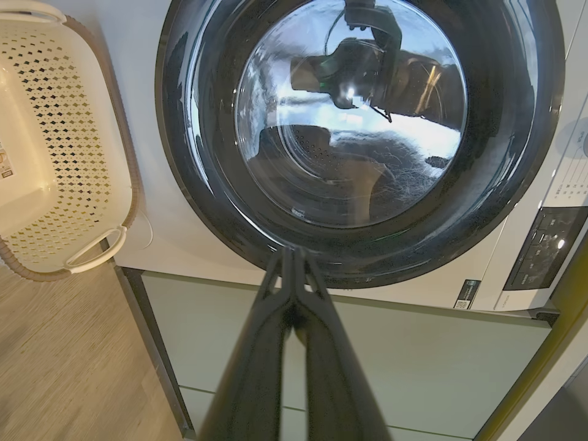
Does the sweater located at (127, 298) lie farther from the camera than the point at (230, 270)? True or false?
Not in view
